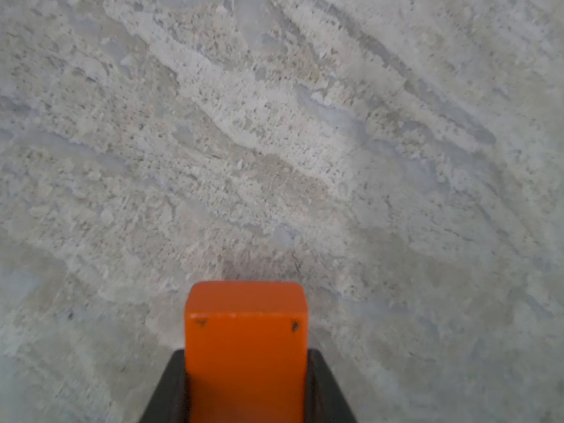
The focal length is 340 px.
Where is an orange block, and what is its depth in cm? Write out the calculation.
Position in the image: (245, 319)
Endpoints: (188, 380), (304, 380)
Size in pixels = 304 - 188 = 116 px
Real size: about 2.8 cm
Depth = focal length * real size / size in pixels = 340 * 2.8 / 116 = 8.2 cm
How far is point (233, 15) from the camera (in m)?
0.11
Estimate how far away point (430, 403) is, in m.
0.12
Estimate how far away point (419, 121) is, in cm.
12.8
